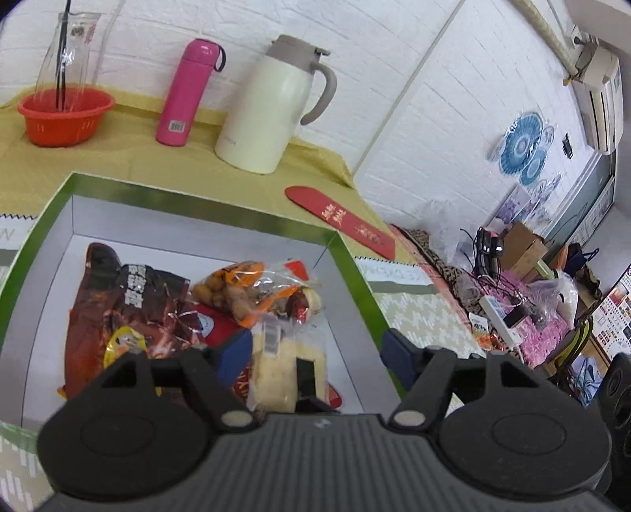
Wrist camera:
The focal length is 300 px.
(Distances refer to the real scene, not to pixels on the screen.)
Operator: How much distance lies between point [527, 141] and point [267, 295], point to point?
Robot: Around 126.7 cm.
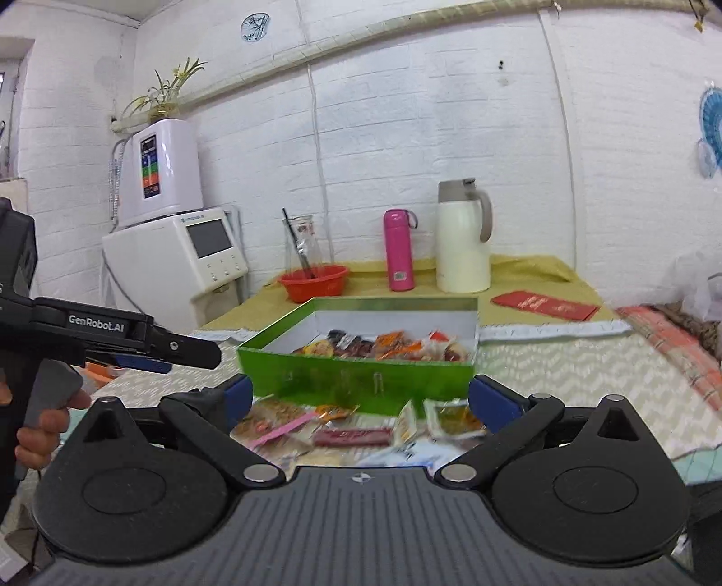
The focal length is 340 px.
Operator: How much distance lies between point [181, 158] and point [252, 248], point to point?
Robot: Around 35.5 cm.
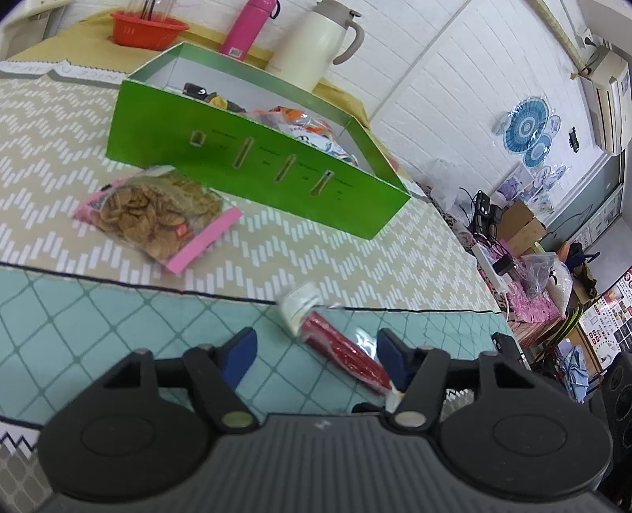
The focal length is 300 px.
Operator: How much distance lies between point [506, 165] and point [222, 269], point to point?
Robot: Around 143.2 cm.
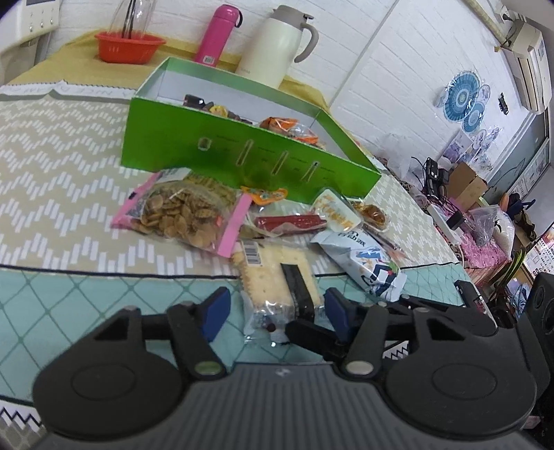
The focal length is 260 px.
Operator: How much distance lies between point [106, 268] and point [291, 161], point to point?
Robot: Around 18.6 cm.
